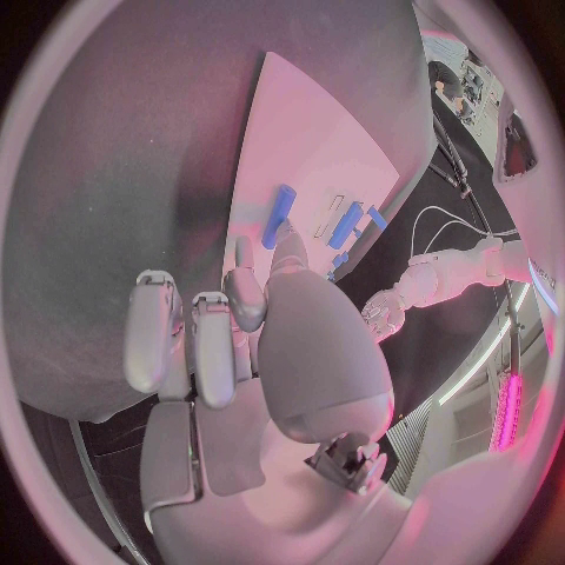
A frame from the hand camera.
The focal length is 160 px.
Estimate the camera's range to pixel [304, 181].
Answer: 0.13 metres
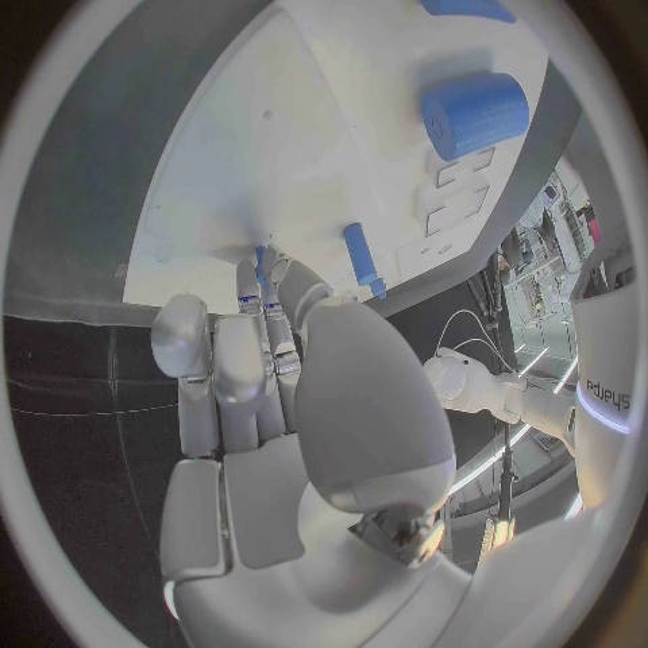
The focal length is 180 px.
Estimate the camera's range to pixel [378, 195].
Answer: 0.12 metres
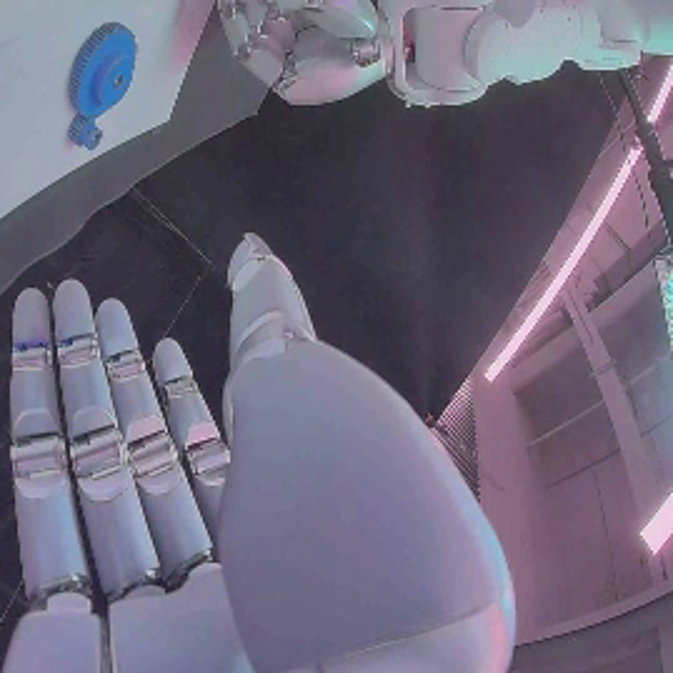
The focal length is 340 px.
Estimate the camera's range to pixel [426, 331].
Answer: 1.17 metres
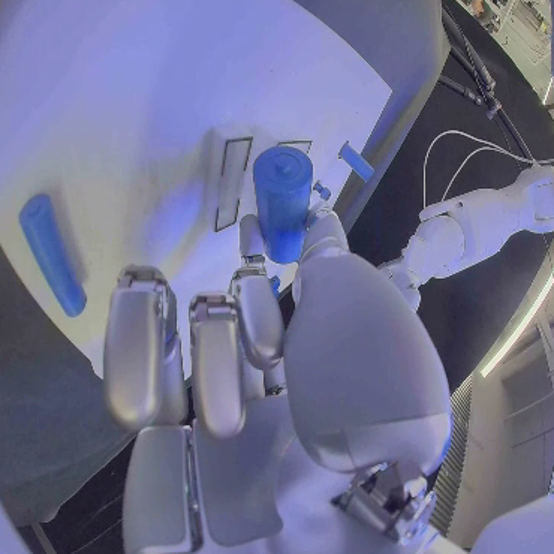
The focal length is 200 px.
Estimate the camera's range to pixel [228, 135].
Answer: 0.10 metres
